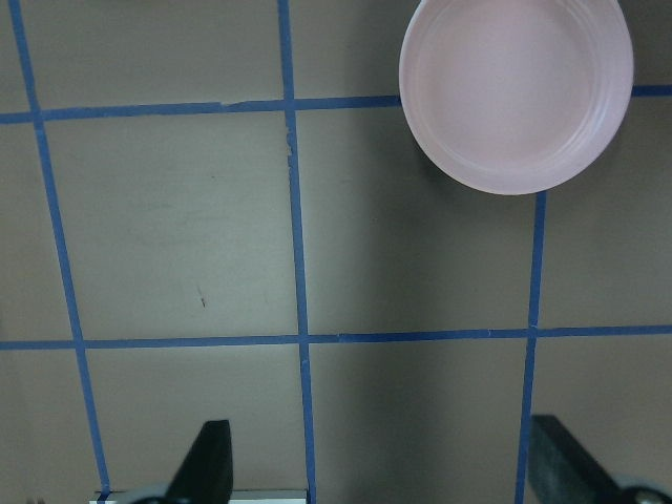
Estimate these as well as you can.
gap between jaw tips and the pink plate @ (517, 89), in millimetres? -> 382
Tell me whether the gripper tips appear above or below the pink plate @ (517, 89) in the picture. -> below
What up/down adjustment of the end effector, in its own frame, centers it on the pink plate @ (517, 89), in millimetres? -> up by 177
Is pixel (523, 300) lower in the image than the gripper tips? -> no
